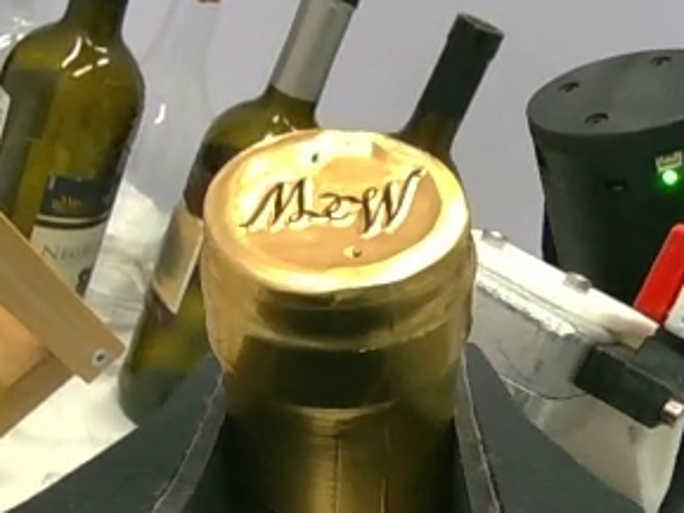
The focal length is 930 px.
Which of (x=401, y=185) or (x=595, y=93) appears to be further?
(x=595, y=93)

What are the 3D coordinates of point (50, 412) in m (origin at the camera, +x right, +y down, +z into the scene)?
(-0.170, 0.092, 0.554)

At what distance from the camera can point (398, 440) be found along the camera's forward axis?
0.10m

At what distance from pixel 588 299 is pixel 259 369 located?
0.305ft

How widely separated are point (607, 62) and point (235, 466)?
0.19m

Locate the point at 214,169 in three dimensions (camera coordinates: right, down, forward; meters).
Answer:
(-0.068, -0.047, 0.502)

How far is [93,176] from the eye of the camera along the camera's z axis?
0.50 meters

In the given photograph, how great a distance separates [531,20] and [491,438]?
633 millimetres

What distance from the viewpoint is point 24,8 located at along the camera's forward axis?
61.5 centimetres

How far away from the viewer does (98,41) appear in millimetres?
477

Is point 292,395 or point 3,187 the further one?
point 3,187

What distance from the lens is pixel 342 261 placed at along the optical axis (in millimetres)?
87

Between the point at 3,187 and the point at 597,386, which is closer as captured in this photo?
the point at 597,386

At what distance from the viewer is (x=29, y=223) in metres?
0.50

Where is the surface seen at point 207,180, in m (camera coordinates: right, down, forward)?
(-0.072, -0.041, 0.504)

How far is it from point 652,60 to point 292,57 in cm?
26.1

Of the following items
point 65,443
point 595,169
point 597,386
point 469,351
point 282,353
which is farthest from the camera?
point 65,443

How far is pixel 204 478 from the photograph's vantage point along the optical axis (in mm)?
94

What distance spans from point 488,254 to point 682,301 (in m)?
0.04

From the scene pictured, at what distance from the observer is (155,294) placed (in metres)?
0.55

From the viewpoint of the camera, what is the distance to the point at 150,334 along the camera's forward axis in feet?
1.82

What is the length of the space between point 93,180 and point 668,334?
1.270 ft

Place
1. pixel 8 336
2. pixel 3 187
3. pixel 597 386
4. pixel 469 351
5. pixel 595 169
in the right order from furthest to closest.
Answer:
pixel 3 187, pixel 8 336, pixel 595 169, pixel 597 386, pixel 469 351
